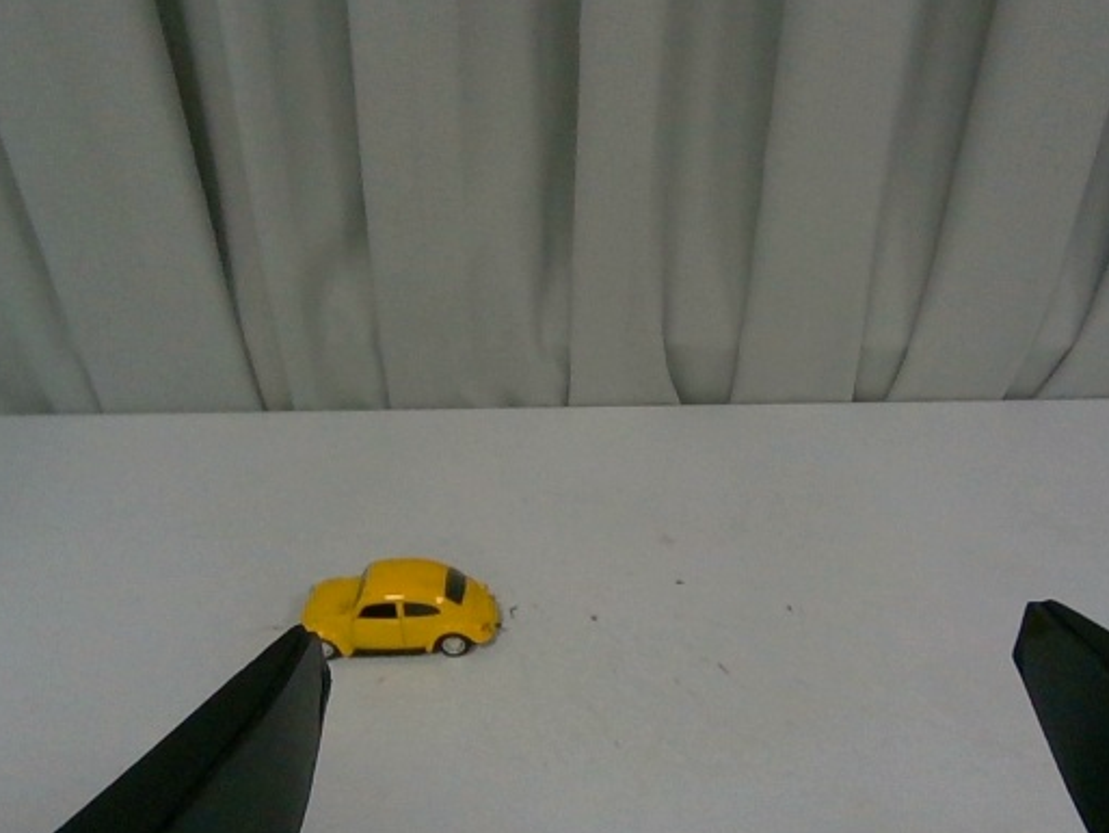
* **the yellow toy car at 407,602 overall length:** 9.6 cm
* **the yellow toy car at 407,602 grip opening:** 4.8 cm
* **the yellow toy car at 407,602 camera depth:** 42.1 cm
